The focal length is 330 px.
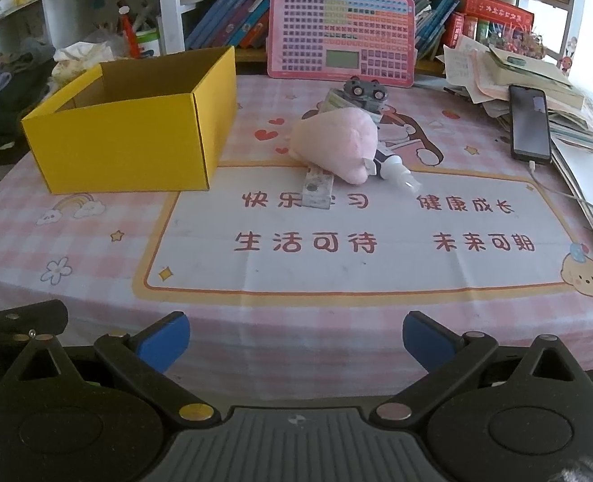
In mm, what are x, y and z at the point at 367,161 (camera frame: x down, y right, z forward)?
(-82, 74, 335)

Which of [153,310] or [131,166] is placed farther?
[131,166]

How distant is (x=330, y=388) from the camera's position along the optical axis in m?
0.29

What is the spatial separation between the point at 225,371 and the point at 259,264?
0.10 m

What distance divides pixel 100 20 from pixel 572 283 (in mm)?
1324

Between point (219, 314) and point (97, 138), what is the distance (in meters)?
0.24

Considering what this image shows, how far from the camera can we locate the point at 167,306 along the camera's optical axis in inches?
10.39

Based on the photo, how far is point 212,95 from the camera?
0.35 meters

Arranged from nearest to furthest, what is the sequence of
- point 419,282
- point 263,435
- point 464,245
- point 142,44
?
point 263,435 < point 419,282 < point 464,245 < point 142,44

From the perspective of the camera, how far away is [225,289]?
27.8 centimetres

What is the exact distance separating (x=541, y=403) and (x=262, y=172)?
0.38 m

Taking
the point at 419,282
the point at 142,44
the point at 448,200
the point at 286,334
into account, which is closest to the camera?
the point at 286,334

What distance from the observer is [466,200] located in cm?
37.4

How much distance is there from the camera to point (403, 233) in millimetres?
331

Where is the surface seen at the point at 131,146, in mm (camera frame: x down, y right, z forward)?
(-103, -182, 327)

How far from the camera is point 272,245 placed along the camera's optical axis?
12.42 inches

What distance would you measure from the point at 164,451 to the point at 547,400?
0.07 m

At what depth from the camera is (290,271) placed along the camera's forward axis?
29.5 centimetres

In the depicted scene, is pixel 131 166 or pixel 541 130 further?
pixel 541 130

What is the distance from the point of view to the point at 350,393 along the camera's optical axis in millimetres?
292

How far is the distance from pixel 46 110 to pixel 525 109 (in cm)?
74.9

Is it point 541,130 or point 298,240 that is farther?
point 541,130

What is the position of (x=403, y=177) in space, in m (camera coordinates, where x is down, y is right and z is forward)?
(-0.072, 0.122, 0.363)
